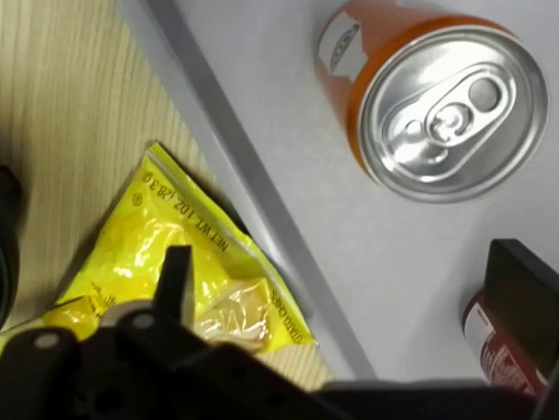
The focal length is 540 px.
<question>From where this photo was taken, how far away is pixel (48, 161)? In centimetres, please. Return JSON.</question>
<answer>{"answer_cm": 27.1}</answer>
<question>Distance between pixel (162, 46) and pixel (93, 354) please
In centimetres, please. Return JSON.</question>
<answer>{"answer_cm": 16.1}</answer>
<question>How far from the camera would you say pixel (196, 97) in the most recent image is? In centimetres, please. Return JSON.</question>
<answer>{"answer_cm": 24.3}</answer>
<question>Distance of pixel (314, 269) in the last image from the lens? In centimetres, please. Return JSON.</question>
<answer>{"answer_cm": 29.9}</answer>
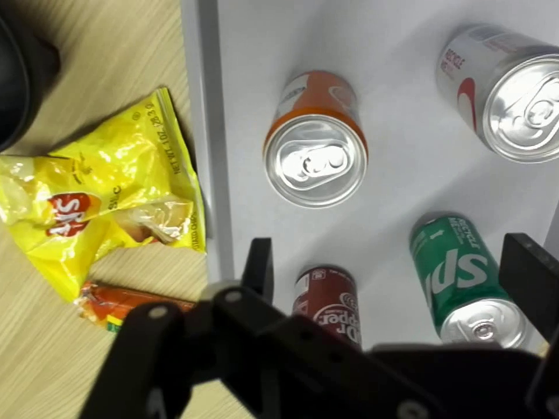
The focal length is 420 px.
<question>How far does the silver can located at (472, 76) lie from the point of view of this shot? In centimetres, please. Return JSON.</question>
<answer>{"answer_cm": 22.4}</answer>
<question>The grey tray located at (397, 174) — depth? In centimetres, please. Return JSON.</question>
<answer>{"answer_cm": 33.1}</answer>
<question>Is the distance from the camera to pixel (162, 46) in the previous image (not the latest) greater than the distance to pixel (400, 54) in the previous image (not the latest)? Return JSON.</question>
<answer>{"answer": true}</answer>
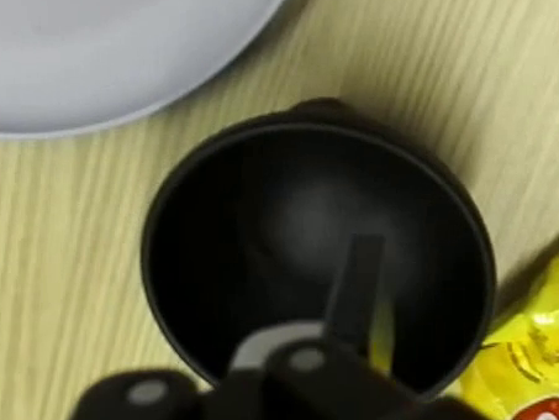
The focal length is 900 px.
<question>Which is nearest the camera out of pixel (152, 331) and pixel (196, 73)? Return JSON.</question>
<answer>{"answer": "pixel (196, 73)"}</answer>
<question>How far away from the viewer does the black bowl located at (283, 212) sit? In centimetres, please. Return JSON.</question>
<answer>{"answer_cm": 35.9}</answer>
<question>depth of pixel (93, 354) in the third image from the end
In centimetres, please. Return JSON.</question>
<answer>{"answer_cm": 10.7}</answer>
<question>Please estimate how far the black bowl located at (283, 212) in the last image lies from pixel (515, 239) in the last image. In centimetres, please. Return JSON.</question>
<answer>{"answer_cm": 9.4}</answer>
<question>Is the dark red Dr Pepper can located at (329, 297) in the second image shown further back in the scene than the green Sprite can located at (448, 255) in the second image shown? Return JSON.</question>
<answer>{"answer": true}</answer>
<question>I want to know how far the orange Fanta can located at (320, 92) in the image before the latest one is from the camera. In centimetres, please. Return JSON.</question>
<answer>{"answer_cm": 24.1}</answer>
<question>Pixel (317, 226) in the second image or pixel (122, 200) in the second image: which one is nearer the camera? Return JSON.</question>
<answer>{"answer": "pixel (122, 200) in the second image"}</answer>
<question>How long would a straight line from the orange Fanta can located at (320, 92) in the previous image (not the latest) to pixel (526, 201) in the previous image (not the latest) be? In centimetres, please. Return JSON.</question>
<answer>{"answer_cm": 20.5}</answer>
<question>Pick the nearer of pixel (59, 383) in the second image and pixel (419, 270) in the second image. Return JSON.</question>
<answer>{"answer": "pixel (419, 270) in the second image"}</answer>
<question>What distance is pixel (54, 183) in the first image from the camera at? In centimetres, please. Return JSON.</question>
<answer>{"answer_cm": 27.6}</answer>
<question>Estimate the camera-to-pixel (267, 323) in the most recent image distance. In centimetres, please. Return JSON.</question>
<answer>{"answer_cm": 36.7}</answer>
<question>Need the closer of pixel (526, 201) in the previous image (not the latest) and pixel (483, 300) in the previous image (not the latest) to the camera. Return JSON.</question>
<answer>{"answer": "pixel (483, 300) in the previous image (not the latest)"}</answer>
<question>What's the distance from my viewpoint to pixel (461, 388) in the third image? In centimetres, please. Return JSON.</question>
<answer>{"answer_cm": 36.5}</answer>
